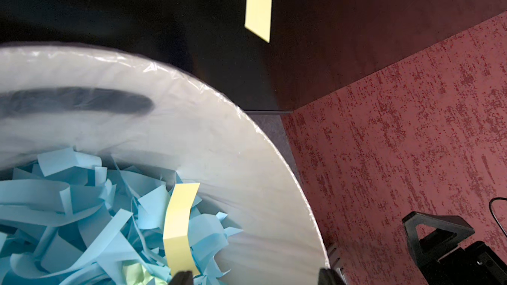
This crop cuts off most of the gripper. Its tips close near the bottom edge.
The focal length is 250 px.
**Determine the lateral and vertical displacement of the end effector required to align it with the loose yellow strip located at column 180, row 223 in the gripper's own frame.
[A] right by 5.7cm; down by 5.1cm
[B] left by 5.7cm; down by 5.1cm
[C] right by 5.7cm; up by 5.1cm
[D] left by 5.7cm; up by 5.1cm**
[B]

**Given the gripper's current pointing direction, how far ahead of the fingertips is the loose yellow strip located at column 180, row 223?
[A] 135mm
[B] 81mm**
[B]

